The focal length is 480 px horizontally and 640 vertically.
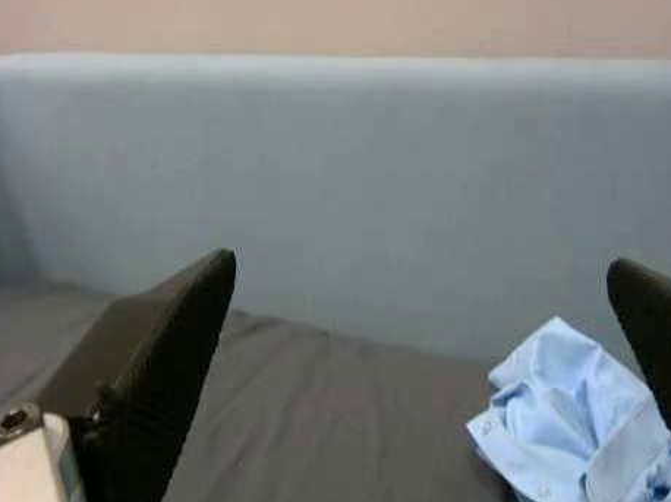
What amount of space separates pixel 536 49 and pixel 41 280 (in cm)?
97.1

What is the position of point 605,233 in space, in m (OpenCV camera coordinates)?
(0.383, -0.019, 0.637)

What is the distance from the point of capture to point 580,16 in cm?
74.1

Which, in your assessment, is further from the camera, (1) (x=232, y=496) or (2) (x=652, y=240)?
(2) (x=652, y=240)

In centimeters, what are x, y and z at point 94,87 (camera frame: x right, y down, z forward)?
(-43.7, -22.4, 92.0)

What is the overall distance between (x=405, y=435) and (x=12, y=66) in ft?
3.115

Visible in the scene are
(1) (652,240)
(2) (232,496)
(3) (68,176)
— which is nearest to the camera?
(2) (232,496)

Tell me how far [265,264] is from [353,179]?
0.194 m

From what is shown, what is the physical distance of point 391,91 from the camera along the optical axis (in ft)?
2.384

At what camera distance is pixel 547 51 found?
0.765 meters

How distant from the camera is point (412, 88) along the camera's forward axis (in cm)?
71.7

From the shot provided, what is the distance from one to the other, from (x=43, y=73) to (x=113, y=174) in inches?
8.33

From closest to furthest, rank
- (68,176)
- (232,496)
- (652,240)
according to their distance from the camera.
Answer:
(232,496), (652,240), (68,176)

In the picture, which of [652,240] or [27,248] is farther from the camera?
[27,248]

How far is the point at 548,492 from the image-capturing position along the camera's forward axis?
383mm

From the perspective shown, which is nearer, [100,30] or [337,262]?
[337,262]

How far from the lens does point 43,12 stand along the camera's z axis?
1.085 meters

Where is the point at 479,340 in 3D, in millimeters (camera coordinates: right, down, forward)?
(224, 104, 715)

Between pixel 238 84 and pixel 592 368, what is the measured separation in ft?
2.052

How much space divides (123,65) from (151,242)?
0.803ft

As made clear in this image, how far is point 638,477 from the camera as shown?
0.364 meters

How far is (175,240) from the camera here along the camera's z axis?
0.891m

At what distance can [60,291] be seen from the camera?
0.909 metres
